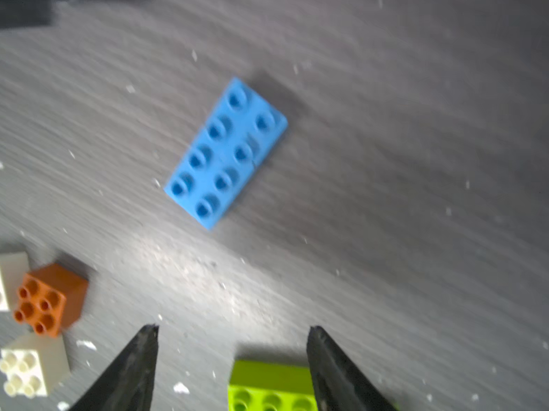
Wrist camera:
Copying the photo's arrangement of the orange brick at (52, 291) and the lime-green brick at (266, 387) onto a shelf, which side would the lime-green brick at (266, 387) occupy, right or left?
right

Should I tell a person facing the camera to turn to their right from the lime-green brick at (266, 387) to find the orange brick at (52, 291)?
yes

